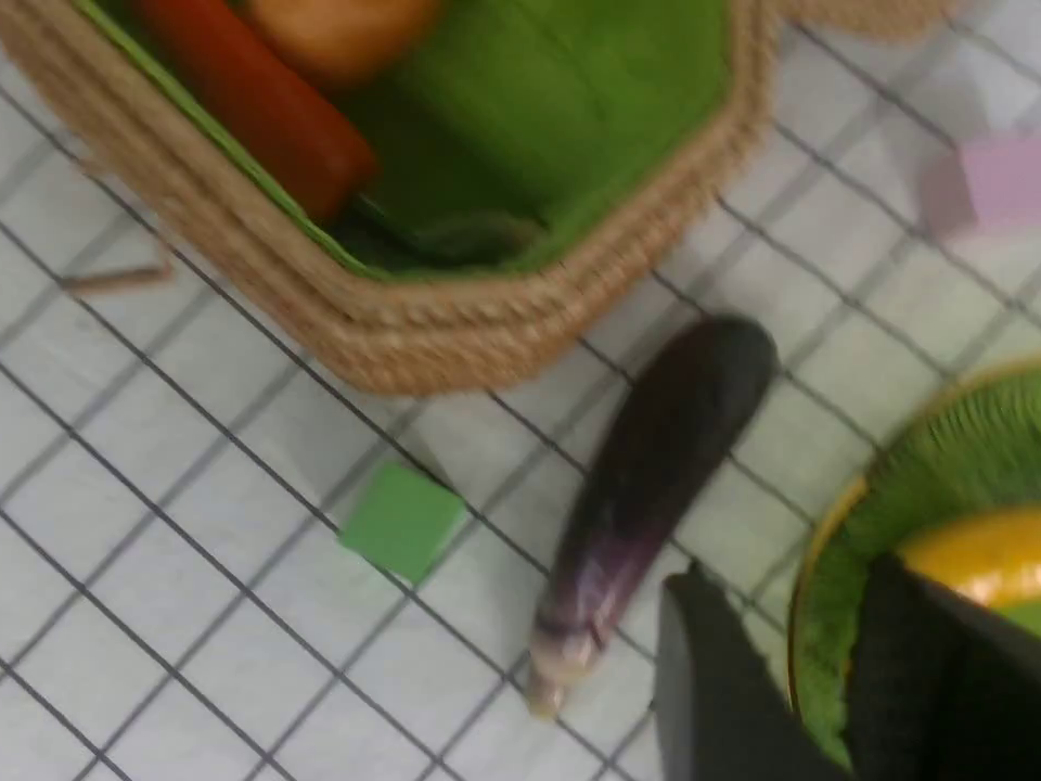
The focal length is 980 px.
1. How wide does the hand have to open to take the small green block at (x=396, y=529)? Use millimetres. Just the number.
32
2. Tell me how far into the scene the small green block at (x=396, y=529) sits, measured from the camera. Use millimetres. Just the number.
341
